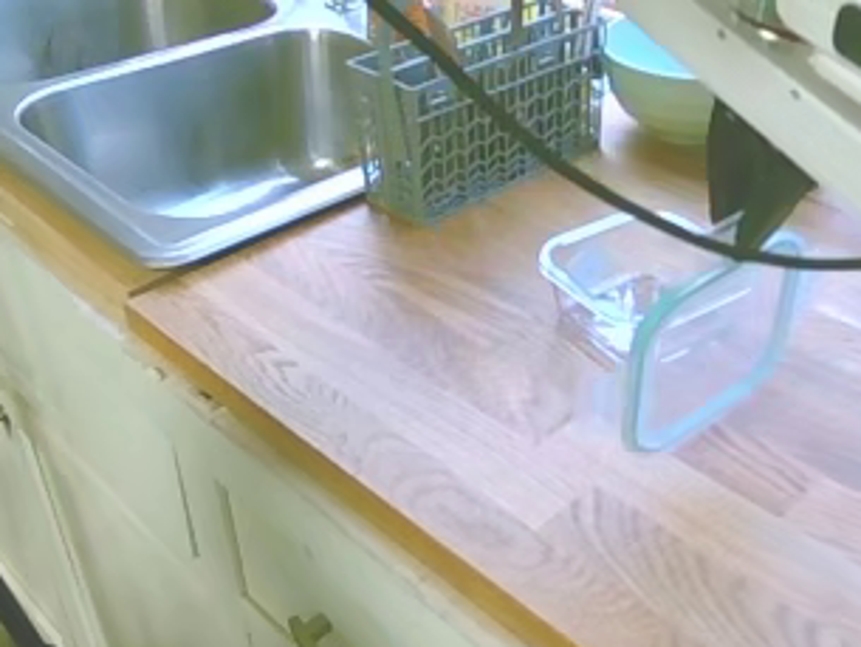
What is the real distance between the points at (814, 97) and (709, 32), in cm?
6.2
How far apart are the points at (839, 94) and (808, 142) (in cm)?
3.0
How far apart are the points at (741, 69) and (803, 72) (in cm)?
3.6
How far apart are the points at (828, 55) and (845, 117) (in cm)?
3.4
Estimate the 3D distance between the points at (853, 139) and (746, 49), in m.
0.063
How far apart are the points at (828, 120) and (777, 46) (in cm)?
3.7
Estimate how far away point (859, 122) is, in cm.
43.2
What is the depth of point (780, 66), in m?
0.455
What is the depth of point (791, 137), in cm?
46.8
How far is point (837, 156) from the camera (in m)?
0.449
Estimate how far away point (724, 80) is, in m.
0.490
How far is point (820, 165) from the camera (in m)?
0.461
